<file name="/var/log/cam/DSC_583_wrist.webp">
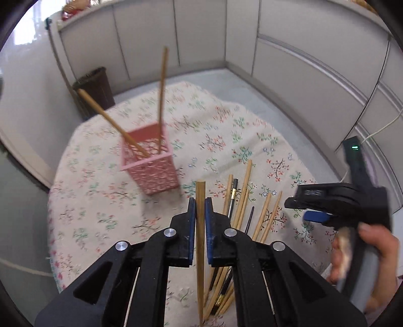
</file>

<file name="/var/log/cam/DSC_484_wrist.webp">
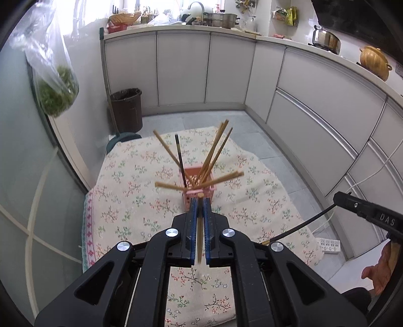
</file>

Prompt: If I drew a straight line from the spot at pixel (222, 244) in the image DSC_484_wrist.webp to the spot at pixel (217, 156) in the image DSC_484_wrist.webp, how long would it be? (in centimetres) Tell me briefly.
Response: Somewhere around 29.9 cm.

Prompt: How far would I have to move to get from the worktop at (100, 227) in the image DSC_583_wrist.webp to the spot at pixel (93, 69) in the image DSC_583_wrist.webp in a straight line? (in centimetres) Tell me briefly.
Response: 111.5 cm

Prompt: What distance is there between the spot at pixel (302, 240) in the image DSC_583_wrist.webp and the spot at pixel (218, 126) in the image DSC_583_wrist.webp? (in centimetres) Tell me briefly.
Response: Somewhere around 31.2 cm.

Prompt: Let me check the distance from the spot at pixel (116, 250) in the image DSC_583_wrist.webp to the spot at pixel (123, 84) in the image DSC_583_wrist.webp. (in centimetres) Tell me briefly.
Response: Estimated: 125.8 cm.

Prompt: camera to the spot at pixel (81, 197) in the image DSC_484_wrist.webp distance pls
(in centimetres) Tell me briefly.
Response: That's 41.4 cm.

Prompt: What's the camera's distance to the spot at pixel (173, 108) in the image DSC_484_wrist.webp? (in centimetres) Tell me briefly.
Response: Estimated at 129.1 cm.

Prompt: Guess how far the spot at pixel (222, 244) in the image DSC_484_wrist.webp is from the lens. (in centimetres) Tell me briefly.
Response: 7.1 cm.

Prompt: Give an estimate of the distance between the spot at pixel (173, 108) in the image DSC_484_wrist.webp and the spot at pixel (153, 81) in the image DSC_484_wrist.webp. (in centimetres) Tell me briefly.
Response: It comes to 31.6 cm.

